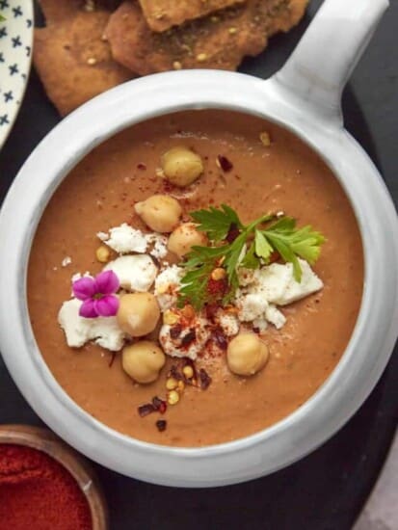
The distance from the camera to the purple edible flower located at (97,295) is four hundred fifty-nine millimetres.
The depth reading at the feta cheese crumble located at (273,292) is four hundred sixty-three millimetres.
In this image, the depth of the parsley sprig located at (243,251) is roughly four hundred sixty-five millimetres.
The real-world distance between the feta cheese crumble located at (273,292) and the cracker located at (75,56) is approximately one hundred ten millimetres.
